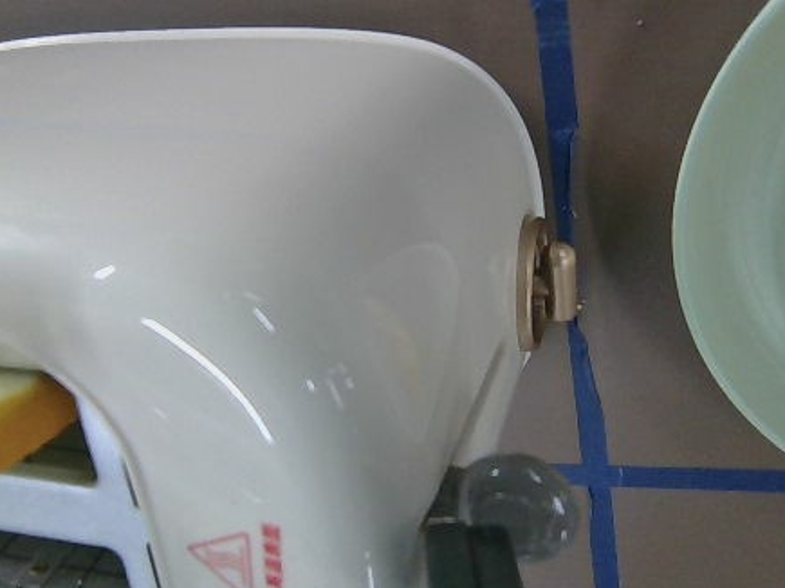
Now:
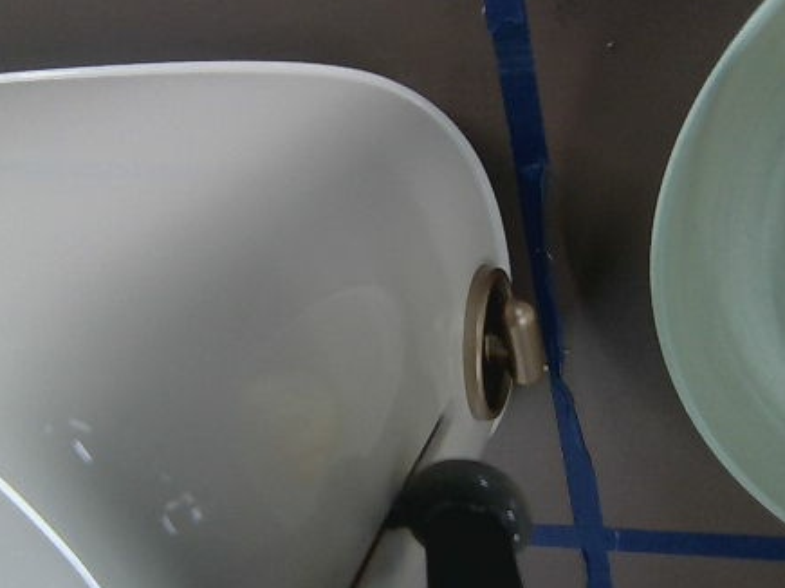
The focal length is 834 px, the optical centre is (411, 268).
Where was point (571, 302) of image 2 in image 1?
[591, 255]
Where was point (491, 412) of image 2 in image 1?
[534, 343]
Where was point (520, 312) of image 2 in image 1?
[563, 254]
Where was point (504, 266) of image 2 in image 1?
[542, 216]
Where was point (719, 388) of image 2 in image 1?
[725, 328]
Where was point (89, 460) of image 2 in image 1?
[266, 324]
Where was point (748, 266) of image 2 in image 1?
[753, 220]
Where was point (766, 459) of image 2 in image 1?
[763, 392]
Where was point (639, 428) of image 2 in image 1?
[647, 371]
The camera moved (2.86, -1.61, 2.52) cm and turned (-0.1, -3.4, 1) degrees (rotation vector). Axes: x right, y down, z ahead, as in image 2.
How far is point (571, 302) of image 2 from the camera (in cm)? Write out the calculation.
Match in image 1: (591, 255)
Lens distortion: small
Corrected for the turn = (591, 255) rotated by (0.1, 3.4, -1) degrees = (643, 250)
Shift in x = 643 - 571 = 72 px
Pixels from centre = 643 - 411 = 232 px
Depth = (focal length * move right - pixels from centre * move ahead) / shift = (834 * 2.86 - 232 * 2.52) / 72 = (2385.24 - 584.64) / 72 = 1800.6 / 72 = 25.0 cm
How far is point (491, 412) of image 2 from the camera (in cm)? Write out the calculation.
Match in image 1: (534, 343)
Lens distortion: small
Corrected for the turn = (534, 343) rotated by (0.1, 3.4, -1) degrees = (586, 340)
Shift in x = 586 - 491 = 95 px
Pixels from centre = 586 - 411 = 175 px
Depth = (focal length * move right - pixels from centre * move ahead) / shift = (834 * 2.86 - 175 * 2.52) / 95 = (2385.24 - 441) / 95 = 1944.24 / 95 = 20.5 cm
